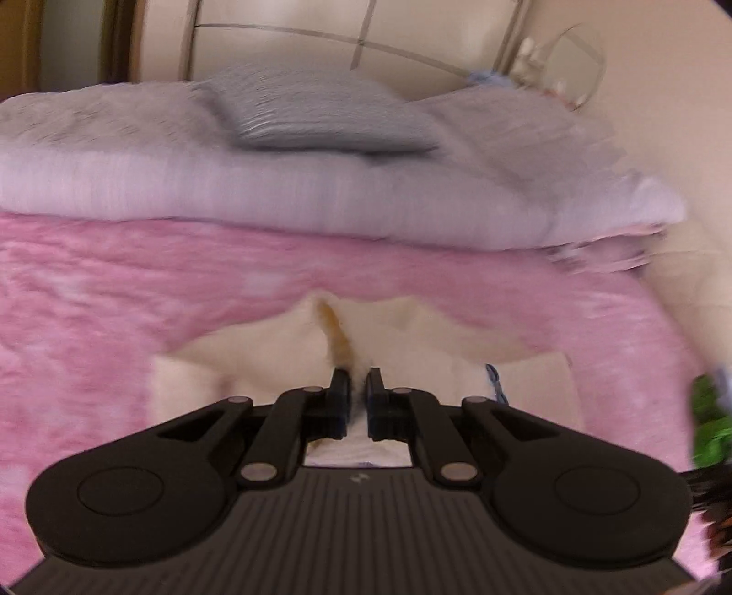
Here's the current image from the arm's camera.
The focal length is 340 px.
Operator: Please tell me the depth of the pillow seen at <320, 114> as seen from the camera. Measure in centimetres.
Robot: 41.0 cm
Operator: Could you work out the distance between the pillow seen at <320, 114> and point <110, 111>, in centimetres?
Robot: 28.3 cm
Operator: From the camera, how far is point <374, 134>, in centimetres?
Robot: 44.2 cm
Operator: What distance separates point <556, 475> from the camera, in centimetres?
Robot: 5.7 cm
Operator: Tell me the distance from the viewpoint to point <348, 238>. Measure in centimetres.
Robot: 45.4 cm
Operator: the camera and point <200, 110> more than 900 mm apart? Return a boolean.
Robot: False
